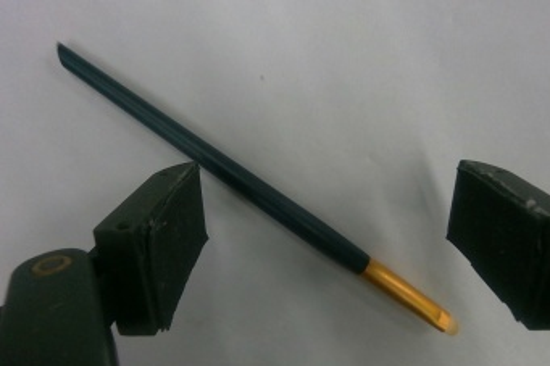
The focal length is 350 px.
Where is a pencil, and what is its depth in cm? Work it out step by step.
Pixel: (287, 213)
Edge pixels: (58, 53), (455, 329)
Size in pixels = sqrt((455 - 58)^2 + (329 - 53)^2) = 484 px
True size ≈ 15.3 cm
Depth = focal length * true size / size in pixels = 350 * 15.3 / 484 = 11.1 cm
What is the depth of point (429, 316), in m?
0.118
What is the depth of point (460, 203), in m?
0.093
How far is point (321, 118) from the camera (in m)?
0.108
